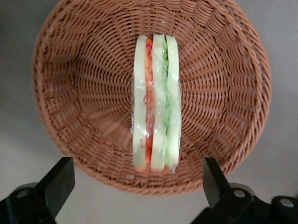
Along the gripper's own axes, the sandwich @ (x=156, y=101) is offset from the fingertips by 12 millimeters right, 30 millimeters up and 69 millimeters forward.
